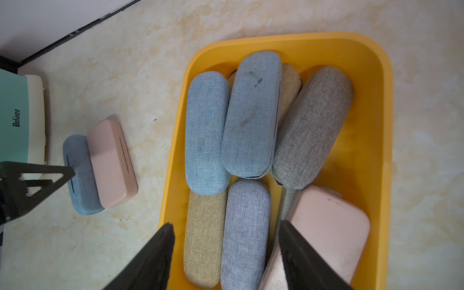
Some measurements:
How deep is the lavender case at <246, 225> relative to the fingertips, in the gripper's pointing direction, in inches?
3.4in
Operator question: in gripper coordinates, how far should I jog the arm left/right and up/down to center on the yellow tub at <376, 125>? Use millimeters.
right by 160mm, then up by 24mm
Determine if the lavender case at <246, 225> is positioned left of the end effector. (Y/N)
N
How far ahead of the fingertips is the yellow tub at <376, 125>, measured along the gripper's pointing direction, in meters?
0.102m
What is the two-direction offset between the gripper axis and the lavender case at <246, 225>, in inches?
right by 1.0in, then down by 4.2in
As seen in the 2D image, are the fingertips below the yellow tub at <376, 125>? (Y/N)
Y
